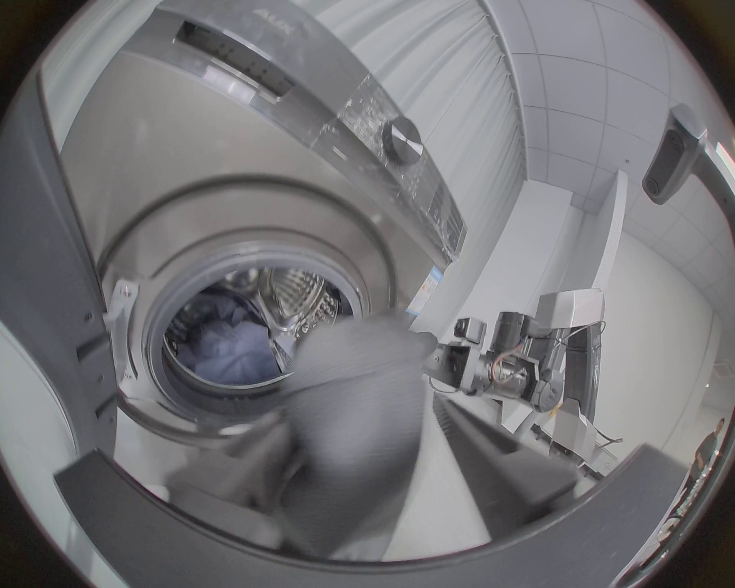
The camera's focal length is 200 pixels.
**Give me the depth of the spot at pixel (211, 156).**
0.110 meters

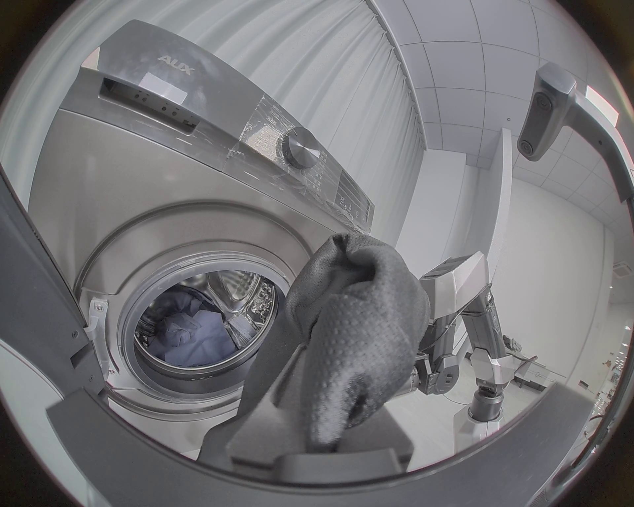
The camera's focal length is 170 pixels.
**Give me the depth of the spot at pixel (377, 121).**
1.160 meters

